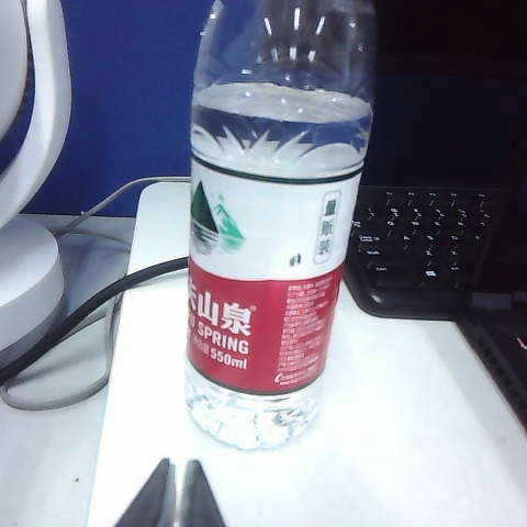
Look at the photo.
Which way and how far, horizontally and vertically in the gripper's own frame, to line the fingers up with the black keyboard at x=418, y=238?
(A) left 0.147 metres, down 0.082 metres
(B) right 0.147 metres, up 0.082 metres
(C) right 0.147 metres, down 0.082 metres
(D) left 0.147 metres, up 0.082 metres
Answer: (C) right 0.147 metres, down 0.082 metres
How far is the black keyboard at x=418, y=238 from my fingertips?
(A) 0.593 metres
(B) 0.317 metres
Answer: (B) 0.317 metres
